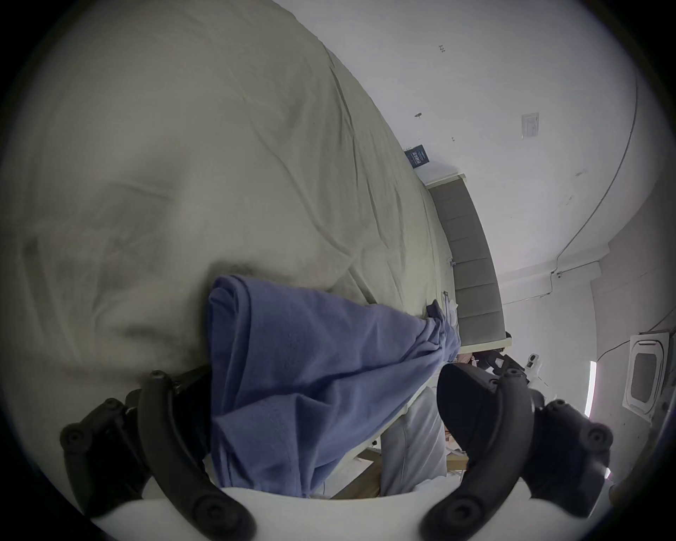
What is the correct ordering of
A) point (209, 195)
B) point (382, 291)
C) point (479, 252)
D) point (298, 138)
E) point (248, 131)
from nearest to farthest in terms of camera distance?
point (209, 195)
point (248, 131)
point (298, 138)
point (382, 291)
point (479, 252)

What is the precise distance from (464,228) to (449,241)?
13.2 cm

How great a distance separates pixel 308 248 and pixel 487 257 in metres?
1.21

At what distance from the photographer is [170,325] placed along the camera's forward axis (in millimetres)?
65

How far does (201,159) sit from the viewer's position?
88 millimetres

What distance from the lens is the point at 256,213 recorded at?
118mm

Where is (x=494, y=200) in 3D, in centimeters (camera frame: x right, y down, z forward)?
(144.7, -65.7, 141.5)

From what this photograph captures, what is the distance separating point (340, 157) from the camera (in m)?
0.24

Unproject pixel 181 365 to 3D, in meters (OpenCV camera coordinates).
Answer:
(-0.071, 0.042, 0.065)

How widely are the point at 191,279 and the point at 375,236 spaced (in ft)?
0.76

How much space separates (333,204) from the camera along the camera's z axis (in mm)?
199

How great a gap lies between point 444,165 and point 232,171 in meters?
1.52

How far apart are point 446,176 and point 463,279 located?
2.593ft

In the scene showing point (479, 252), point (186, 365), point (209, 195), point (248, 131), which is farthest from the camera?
point (479, 252)

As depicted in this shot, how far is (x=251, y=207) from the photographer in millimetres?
115

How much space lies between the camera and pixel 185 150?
0.261 feet

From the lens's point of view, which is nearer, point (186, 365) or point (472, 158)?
point (186, 365)

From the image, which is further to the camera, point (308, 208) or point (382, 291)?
point (382, 291)

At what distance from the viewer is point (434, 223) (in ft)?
3.29

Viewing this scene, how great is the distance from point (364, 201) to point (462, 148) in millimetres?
1317

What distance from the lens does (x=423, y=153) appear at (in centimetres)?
109.8

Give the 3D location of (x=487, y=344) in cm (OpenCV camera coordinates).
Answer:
(79.9, 39.4, 83.9)

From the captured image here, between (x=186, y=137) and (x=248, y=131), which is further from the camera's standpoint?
(x=248, y=131)
